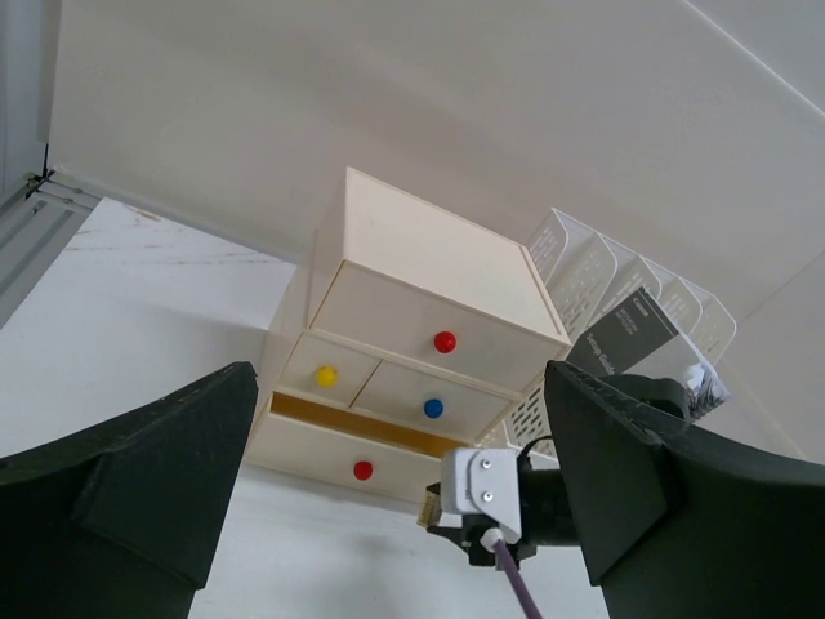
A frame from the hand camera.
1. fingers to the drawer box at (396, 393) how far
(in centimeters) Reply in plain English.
The gap between the jaw tips and the drawer box at (396, 393) is about 34cm.
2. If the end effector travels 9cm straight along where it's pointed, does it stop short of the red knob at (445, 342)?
yep
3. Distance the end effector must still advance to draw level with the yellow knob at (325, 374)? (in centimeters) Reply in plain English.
Moving straight along its axis, the tool tip reaches the level of the yellow knob at (325, 374) after 16cm.
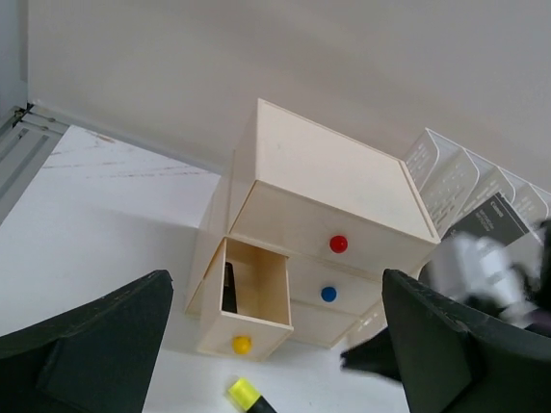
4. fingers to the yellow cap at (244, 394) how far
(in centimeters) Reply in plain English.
The gap between the jaw tips and the yellow cap at (244, 394) is about 34cm.
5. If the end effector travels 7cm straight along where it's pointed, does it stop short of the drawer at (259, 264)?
yep
